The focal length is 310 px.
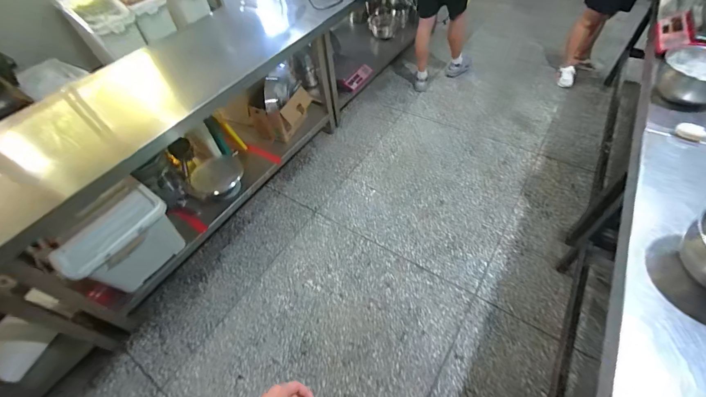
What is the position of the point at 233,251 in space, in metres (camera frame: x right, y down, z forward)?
(-0.654, 0.290, 1.719)

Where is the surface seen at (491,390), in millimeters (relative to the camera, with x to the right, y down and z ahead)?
(563, 778, 1271)

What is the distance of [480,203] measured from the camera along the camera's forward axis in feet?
5.864

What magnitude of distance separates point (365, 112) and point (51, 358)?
2138 mm

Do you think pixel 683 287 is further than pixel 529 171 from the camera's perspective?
No

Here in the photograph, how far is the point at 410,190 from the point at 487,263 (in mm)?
595

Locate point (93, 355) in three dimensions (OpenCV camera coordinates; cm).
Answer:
(-111.1, 67.2, 134.3)

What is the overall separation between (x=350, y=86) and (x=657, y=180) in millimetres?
1710

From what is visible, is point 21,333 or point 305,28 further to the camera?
point 305,28

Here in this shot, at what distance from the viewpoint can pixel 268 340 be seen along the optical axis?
56.39 inches

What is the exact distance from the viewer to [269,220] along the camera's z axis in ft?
6.030

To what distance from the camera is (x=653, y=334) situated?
0.665 meters

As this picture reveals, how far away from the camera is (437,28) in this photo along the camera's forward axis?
2291mm

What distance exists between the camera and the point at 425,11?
7.243 ft

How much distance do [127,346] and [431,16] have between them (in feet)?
8.688

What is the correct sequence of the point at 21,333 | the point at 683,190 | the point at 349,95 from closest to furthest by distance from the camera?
the point at 683,190, the point at 21,333, the point at 349,95

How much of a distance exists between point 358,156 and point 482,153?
799 millimetres

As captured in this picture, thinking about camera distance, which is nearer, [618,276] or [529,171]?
[618,276]

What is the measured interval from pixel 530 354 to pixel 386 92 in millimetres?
1936

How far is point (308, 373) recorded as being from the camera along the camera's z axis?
1.347 meters

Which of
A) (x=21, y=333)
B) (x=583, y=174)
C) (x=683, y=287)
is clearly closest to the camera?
(x=683, y=287)

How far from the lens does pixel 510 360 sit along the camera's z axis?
51.89 inches

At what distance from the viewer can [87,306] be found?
137.3 cm
